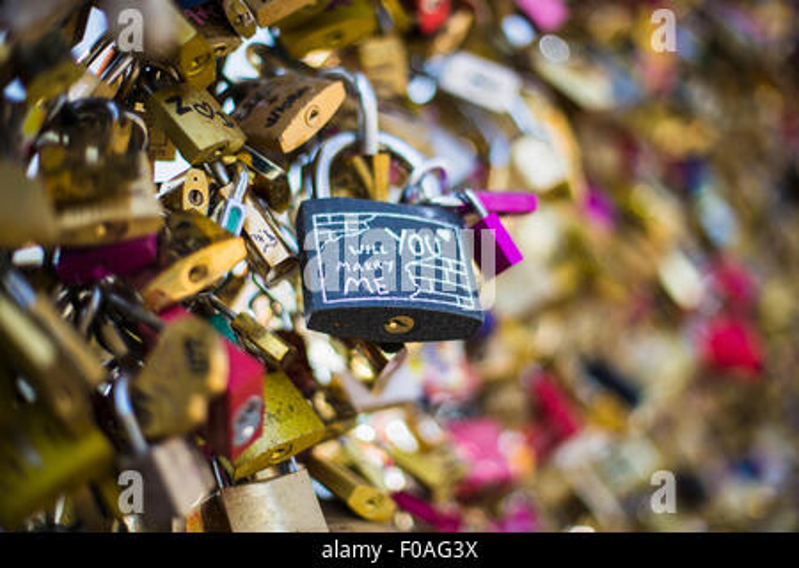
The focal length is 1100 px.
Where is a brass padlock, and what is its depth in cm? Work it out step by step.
Pixel: (265, 506)
Edge pixels: (197, 515), (318, 503)
Span in pixels = √((318 − 197)² + (515 − 503)²) = 122 px
Real span ≈ 3.6 cm
Depth = focal length × real span / span in pixels = 1100 × 3.6 / 122 = 32.5 cm
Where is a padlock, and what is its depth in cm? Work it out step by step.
Pixel: (384, 265)
Edge pixels: (315, 190), (462, 338)
Span in pixels = √((462 − 315)² + (338 − 190)²) = 209 px
Real span ≈ 6.1 cm
Depth = focal length × real span / span in pixels = 1100 × 6.1 / 209 = 32.1 cm
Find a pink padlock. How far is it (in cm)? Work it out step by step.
Pixel: (237, 407)
Edge pixels: (228, 457), (247, 354)
Span in pixels = √((247 − 228)² + (457 − 354)²) = 105 px
Real span ≈ 2.7 cm
Depth = focal length × real span / span in pixels = 1100 × 2.7 / 105 = 28.3 cm
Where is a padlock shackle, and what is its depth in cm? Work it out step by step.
Pixel: (386, 142)
Edge pixels: (316, 158), (423, 162)
Span in pixels = √((423 − 316)² + (162 − 158)²) = 107 px
Real span ≈ 3.5 cm
Depth = focal length × real span / span in pixels = 1100 × 3.5 / 107 = 36.0 cm
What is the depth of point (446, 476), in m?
0.435
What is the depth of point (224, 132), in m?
0.323
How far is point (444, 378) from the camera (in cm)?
47.4
